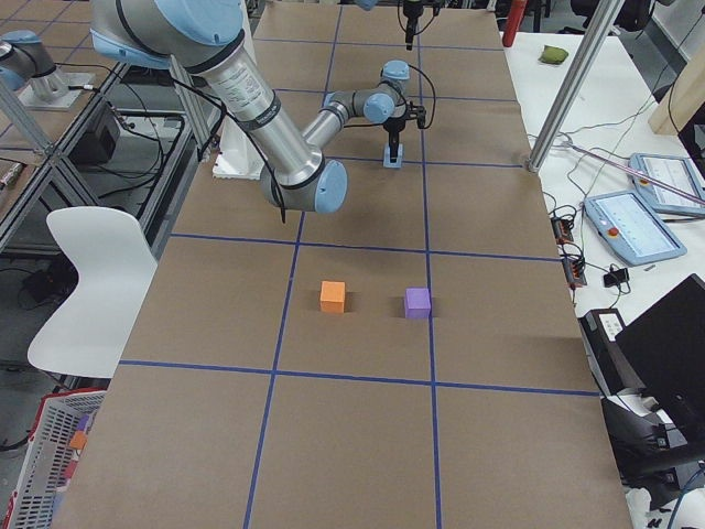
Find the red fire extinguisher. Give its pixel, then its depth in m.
(514, 15), 2.008 m
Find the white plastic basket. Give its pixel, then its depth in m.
(65, 418), 1.664 m
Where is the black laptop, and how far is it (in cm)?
(664, 346), 87.6 cm
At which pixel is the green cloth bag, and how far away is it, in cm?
(551, 54), 201.8 cm
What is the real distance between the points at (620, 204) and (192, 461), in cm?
156.2
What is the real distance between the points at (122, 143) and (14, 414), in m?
1.659
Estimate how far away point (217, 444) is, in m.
0.923
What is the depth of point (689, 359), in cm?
82.5
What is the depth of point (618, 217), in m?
1.417
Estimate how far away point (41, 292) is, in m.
1.954
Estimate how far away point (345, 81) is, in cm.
176.3
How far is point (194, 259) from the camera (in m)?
1.208
